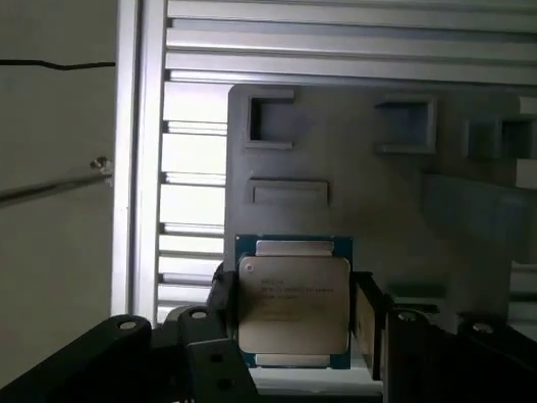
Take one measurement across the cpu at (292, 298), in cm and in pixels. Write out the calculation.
True size: about 5.0 cm
Opposite edges: (291, 366), (294, 237)
Size in pixels = sqrt((294 - 291)^2 + (366 - 237)^2) = 129 px
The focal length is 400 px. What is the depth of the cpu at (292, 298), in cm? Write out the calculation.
Distance from the camera = focal length * true size / size in pixels = 400 * 5.0 / 129 = 15.5 cm
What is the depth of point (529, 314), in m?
0.31
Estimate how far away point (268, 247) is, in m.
0.16
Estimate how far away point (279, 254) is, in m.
0.16
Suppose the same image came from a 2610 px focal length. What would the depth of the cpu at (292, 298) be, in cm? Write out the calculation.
Distance from the camera = focal length * true size / size in pixels = 2610 * 5.0 / 129 = 101.2 cm
